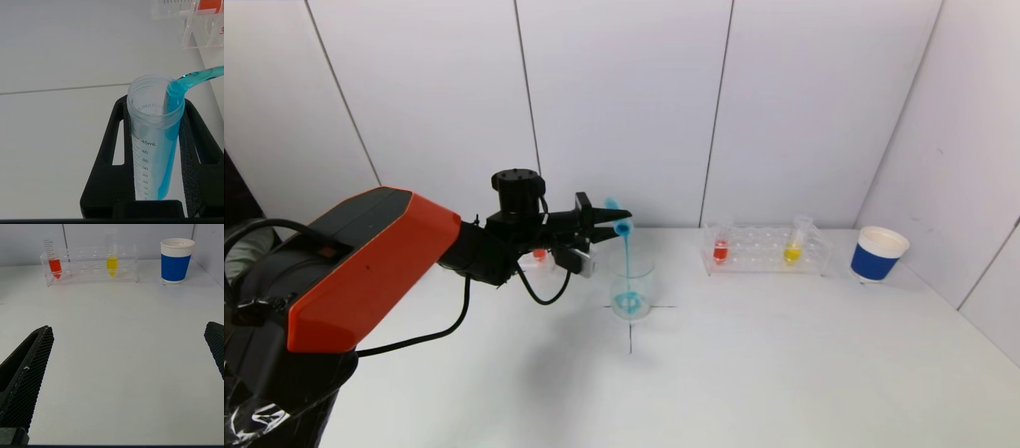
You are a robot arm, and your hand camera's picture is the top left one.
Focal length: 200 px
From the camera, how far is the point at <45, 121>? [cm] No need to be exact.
40 cm
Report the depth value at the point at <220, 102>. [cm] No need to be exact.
38 cm
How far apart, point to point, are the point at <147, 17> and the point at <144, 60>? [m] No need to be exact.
0.16 m
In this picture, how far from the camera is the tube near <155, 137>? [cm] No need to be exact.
11 cm
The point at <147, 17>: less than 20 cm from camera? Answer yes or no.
no
